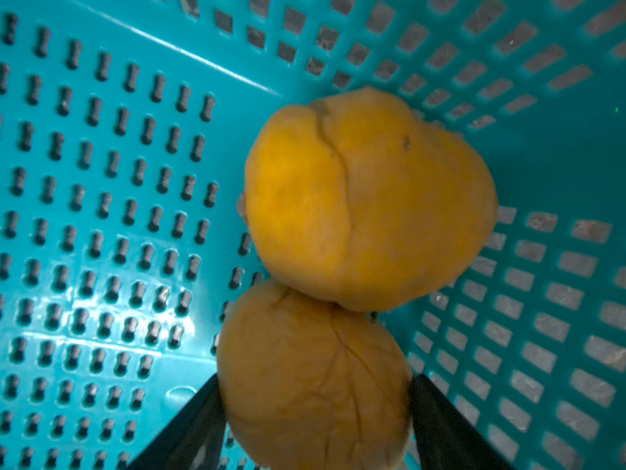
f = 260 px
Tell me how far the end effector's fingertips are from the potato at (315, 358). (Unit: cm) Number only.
2.4
